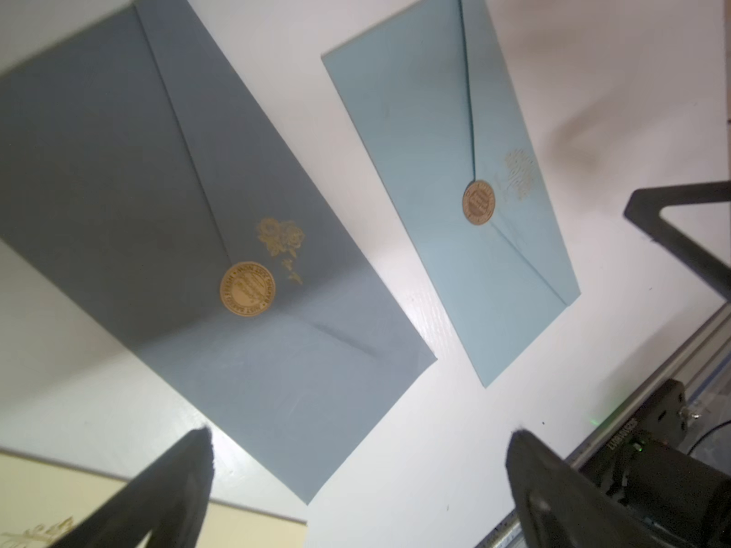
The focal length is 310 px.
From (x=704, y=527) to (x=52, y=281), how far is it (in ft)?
1.459

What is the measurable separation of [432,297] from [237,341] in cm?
11.5

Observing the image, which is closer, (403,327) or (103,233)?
(103,233)

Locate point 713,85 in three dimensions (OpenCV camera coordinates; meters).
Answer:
(0.332, -0.169, 0.296)

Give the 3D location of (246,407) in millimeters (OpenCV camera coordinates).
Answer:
(-60, 64, 155)

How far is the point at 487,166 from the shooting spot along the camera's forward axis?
0.649 feet

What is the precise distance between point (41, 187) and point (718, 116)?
522mm

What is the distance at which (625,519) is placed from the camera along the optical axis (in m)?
0.064

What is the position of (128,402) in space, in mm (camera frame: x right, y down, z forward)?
(-105, 53, 134)

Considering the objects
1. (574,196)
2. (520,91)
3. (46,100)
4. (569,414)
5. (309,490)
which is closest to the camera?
(46,100)

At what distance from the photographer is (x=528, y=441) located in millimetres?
87

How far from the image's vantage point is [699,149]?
298 mm

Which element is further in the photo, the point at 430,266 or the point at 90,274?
the point at 430,266

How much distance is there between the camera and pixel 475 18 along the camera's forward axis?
182 mm

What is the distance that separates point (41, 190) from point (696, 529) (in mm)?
460

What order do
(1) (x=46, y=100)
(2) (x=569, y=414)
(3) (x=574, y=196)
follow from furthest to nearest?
(2) (x=569, y=414) > (3) (x=574, y=196) > (1) (x=46, y=100)

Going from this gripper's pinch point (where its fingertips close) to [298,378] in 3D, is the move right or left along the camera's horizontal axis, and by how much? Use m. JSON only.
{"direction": "left", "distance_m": 0.035}

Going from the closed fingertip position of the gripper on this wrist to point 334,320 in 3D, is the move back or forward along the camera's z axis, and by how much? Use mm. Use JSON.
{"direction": "forward", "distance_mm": 73}

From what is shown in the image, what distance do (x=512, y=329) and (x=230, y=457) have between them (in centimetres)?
19.6

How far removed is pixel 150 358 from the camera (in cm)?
13.6

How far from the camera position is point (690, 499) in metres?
0.252

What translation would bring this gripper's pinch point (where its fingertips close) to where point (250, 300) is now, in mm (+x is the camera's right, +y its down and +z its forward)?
(-55, -38, 54)

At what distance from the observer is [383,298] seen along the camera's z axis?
0.179m

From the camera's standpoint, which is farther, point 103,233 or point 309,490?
point 309,490

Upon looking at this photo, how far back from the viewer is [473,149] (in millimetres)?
192

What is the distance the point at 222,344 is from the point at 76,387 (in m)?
0.057

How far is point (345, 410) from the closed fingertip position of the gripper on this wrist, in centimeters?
8.7
